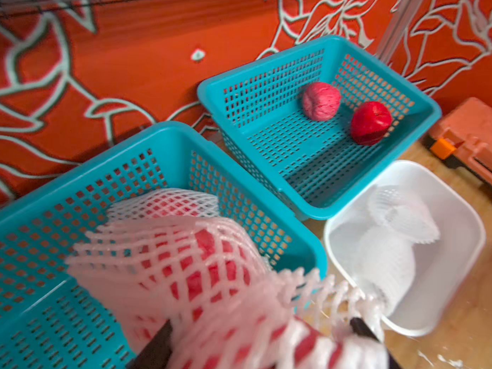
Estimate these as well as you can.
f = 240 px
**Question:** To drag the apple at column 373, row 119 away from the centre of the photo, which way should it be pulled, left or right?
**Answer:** right

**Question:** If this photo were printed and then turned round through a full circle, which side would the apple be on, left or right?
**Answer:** right

